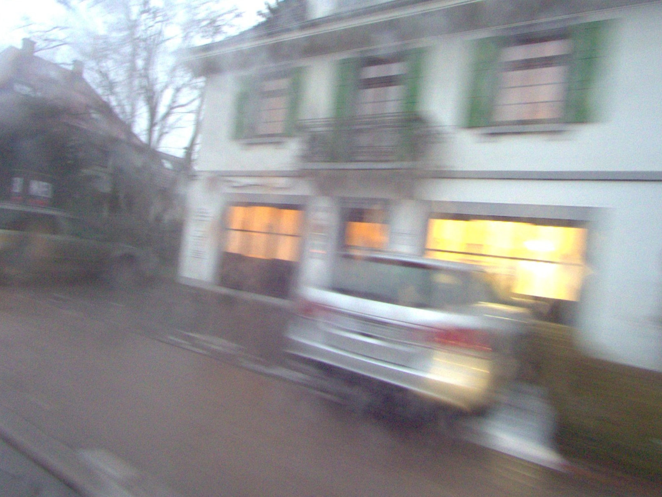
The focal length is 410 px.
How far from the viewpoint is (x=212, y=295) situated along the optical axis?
34.1 feet

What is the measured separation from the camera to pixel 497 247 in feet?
38.9

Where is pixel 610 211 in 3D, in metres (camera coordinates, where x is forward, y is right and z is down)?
(6.97, 4.63, -0.59)

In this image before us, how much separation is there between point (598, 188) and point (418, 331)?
5.55m

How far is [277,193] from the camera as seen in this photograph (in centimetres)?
1032

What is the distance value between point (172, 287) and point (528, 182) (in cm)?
861

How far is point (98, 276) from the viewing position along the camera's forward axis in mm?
9923

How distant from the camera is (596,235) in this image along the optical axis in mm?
7032

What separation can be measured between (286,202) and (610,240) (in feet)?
21.7

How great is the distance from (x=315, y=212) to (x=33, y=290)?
6018 millimetres

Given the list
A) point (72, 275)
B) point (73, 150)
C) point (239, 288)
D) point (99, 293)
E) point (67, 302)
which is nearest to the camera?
point (67, 302)

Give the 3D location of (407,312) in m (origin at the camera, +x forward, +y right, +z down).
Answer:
(3.45, 0.64, 0.51)

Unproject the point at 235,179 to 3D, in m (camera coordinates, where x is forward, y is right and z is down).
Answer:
(11.01, -2.59, -1.80)

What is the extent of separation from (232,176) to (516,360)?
835cm

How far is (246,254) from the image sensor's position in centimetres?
1073

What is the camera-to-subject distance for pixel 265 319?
314 inches

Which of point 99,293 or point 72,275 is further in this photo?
point 72,275

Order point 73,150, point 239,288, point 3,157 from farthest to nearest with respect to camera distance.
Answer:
point 73,150 > point 3,157 > point 239,288

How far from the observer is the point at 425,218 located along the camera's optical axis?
333 inches

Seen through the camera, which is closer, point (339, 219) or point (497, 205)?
point (497, 205)

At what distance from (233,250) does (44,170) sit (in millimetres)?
10436

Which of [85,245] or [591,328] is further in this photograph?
[85,245]

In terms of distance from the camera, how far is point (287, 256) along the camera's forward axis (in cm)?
1029
